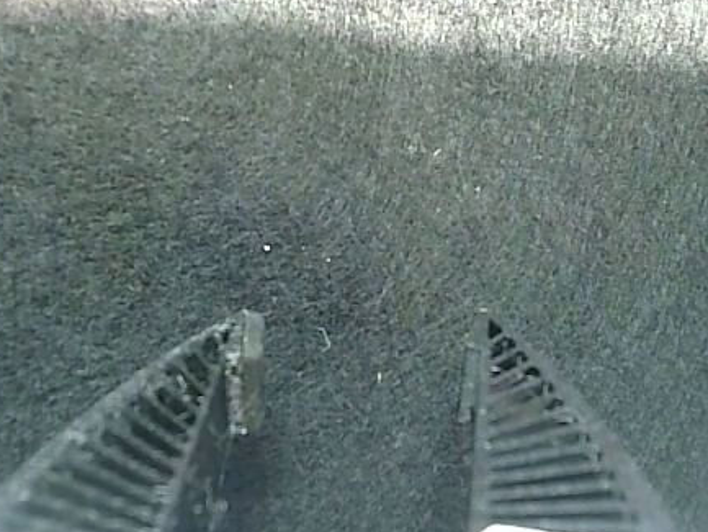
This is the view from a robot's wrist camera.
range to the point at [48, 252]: 0.138 meters
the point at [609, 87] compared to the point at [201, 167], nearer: The point at [201, 167]
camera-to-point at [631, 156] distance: 0.177 meters
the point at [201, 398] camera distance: 0.112 meters
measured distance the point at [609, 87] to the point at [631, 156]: 0.017 meters
